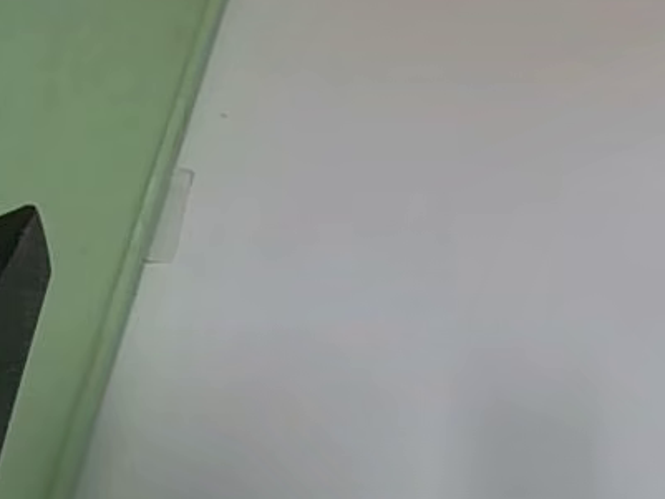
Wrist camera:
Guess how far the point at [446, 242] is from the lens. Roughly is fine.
28 cm
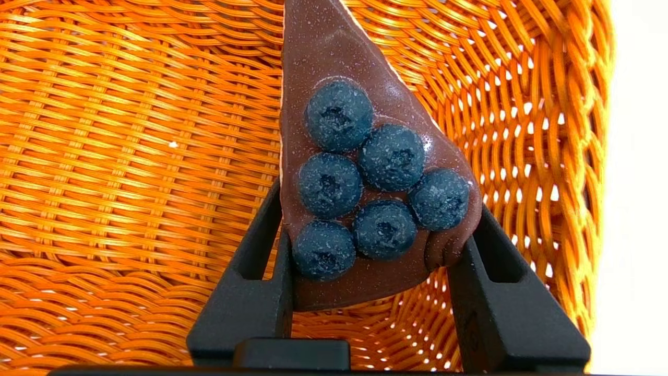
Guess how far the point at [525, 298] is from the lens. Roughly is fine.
8 cm
